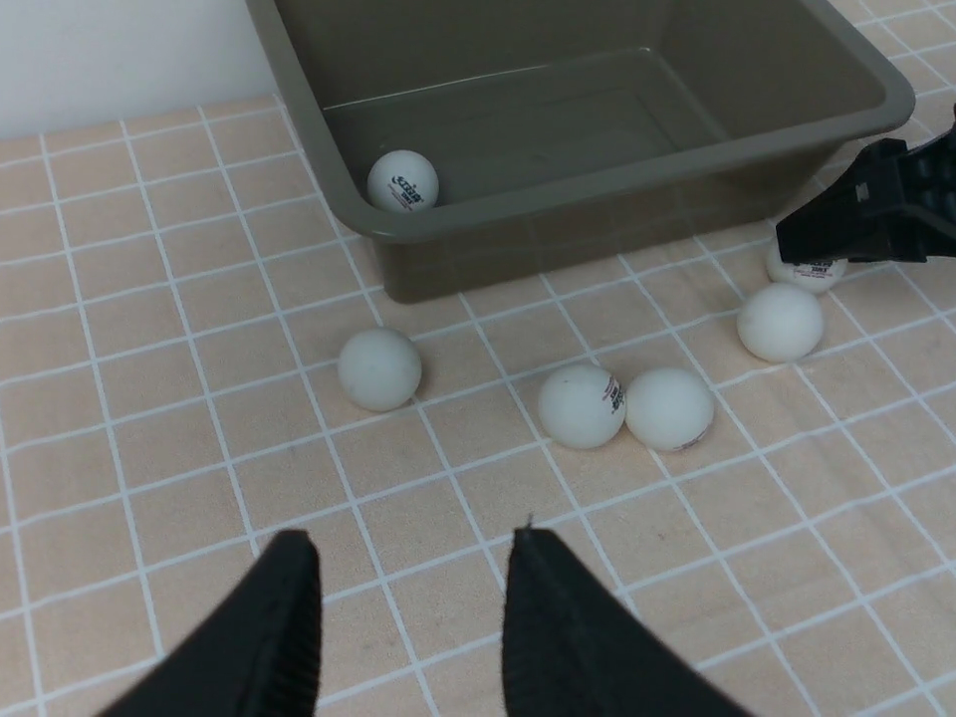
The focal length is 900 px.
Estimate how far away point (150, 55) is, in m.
0.536
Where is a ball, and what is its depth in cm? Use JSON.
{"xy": [581, 394], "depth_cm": 40.5}
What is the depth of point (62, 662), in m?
0.362
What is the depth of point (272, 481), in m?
0.414
